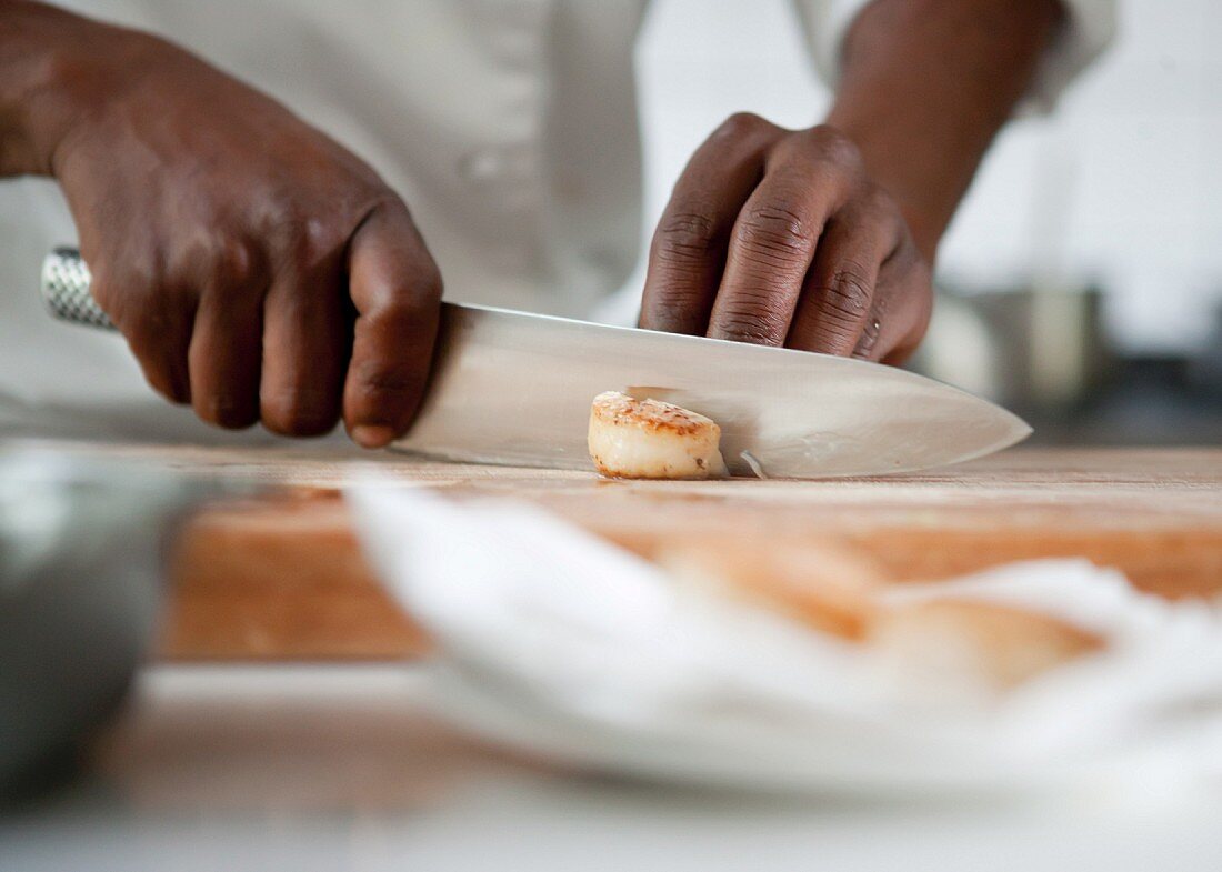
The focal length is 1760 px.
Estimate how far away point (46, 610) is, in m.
0.338
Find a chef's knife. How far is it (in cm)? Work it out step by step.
Pixel: (723, 381)
Endpoints: (49, 308), (1024, 432)
Span in the image = √((1024 − 49)² + (432 − 308)²) = 983 px
Real span ≈ 32.5 cm
Depth = focal length × real span ÷ span in the image = 1760 × 32.5 ÷ 983 = 58.2 cm
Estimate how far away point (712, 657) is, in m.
0.331
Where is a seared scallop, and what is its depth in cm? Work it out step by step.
Pixel: (651, 440)
Endpoints: (590, 427), (720, 454)
Span in the image = √((720 − 590)² + (454 − 427)²) = 133 px
Real span ≈ 4.2 cm
Depth = focal length × real span ÷ span in the image = 1760 × 4.2 ÷ 133 = 55.6 cm
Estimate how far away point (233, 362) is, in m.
0.632
